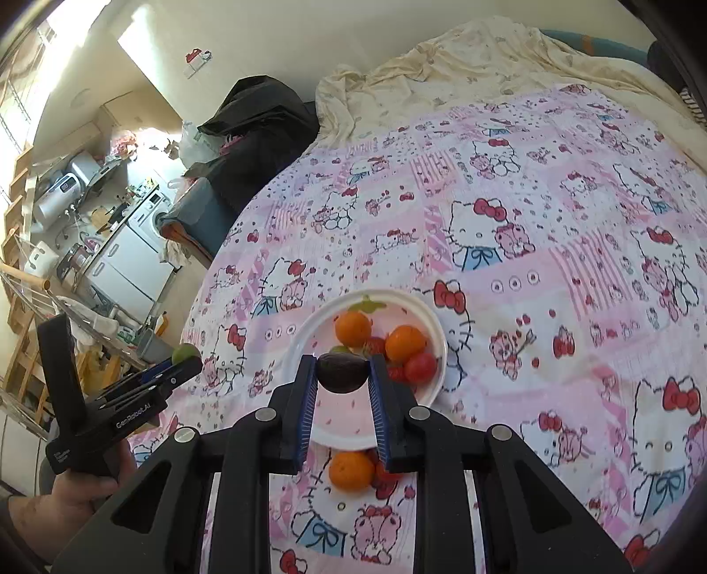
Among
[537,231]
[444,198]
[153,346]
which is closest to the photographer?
[537,231]

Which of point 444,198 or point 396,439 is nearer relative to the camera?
point 396,439

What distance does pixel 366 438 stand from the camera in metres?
0.238

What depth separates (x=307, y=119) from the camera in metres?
1.039

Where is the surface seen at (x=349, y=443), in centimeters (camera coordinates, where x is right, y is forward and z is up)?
(0.7, 23.9, -14.7)

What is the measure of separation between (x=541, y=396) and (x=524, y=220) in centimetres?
22.4

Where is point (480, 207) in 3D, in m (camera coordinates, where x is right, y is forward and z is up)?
(0.199, 0.343, 0.124)

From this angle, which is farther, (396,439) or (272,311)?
(272,311)

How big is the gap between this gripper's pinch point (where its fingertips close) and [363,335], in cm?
18.7

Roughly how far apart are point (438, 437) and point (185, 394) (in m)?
0.463

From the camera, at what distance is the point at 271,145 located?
953 millimetres

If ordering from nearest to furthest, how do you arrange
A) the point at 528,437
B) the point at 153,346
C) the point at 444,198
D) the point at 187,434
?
the point at 187,434, the point at 528,437, the point at 444,198, the point at 153,346

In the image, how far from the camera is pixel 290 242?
0.517m

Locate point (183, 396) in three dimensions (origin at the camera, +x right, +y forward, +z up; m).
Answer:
(-0.275, 0.391, -0.179)

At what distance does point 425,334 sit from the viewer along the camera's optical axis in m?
0.284

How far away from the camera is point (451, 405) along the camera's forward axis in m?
0.225

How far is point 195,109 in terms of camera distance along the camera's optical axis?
1237 millimetres

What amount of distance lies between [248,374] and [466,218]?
39.2cm

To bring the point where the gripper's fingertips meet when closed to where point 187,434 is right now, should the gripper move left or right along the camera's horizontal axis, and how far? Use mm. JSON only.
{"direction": "left", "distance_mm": 46}

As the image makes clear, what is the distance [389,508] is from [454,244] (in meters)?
0.315

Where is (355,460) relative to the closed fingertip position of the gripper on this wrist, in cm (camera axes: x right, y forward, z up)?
(1.1, 8.9, -11.8)

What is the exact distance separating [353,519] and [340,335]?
206 millimetres

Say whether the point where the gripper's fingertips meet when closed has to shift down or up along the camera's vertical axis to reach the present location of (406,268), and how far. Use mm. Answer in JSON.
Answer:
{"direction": "up", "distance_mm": 70}

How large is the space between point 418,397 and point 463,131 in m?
0.557

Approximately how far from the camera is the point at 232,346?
404mm

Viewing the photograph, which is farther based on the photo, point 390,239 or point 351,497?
point 390,239

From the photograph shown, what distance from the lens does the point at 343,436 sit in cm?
25.3
